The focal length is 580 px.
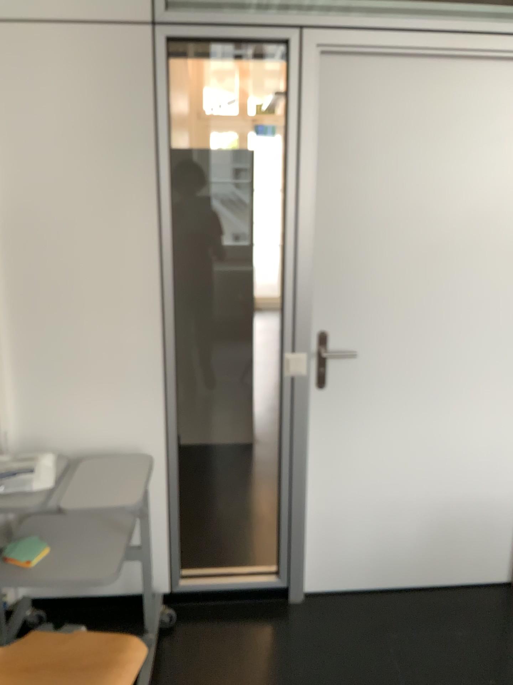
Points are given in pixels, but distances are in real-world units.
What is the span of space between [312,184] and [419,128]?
0.43 metres

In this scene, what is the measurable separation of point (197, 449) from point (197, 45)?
2.56 meters

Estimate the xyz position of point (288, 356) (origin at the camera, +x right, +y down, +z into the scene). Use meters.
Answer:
(0.12, 0.08, 2.14)

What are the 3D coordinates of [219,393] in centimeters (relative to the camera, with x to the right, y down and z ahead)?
(-24, 38, 382)

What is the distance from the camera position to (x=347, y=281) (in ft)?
6.98

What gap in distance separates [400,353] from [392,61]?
3.36 feet

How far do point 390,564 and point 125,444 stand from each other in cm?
121

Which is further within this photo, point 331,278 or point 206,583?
point 206,583

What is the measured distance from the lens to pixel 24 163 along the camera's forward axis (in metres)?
1.90

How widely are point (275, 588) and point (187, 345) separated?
178 centimetres

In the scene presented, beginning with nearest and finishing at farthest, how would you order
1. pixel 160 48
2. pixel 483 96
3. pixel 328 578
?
pixel 160 48
pixel 483 96
pixel 328 578

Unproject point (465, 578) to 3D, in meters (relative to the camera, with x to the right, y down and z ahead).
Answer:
(0.89, 1.03, 2.47)

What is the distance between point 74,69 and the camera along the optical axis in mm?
1848

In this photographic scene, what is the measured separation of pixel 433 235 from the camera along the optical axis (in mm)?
2109

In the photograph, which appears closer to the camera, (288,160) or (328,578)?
(288,160)

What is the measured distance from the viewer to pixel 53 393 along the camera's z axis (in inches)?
82.4

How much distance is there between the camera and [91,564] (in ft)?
5.77

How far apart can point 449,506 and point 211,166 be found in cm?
229

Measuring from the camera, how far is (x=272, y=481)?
333 centimetres

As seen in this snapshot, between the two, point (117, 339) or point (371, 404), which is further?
point (371, 404)

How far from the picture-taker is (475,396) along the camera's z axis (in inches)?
89.5

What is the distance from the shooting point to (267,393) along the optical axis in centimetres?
420

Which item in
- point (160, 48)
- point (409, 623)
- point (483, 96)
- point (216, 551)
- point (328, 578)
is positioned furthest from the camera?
point (216, 551)
